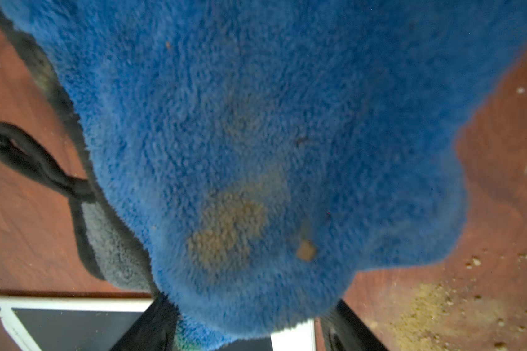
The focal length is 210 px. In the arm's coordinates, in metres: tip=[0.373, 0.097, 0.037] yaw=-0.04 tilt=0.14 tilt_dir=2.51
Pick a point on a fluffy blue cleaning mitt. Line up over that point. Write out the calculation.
Fluffy blue cleaning mitt: pixel (252, 129)
Spot straight below the gripper: (260, 262)
Gap right in the picture: about -0.003 m
Gap up in the picture: about 0.072 m
Picture right, in the arm's axes = (cos(yaw), sin(yaw)) = (cos(-0.04), sin(-0.04)) = (0.999, -0.040)
Picture up, in the arm's axes = (-sin(yaw), cos(yaw)) = (0.040, 0.999)
Move = gap right * picture right + gap up * picture up = -0.003 * (0.999, -0.040) + 0.072 * (0.040, 0.999) = (0.000, 0.072) m
Goal = tip + move = (0.373, 0.097) + (0.000, 0.072) = (0.373, 0.169) m
Distance to move = sqrt(0.000^2 + 0.072^2) = 0.072 m
Lined up before moving (within 0.02 m)? 0.072 >= 0.02, so no
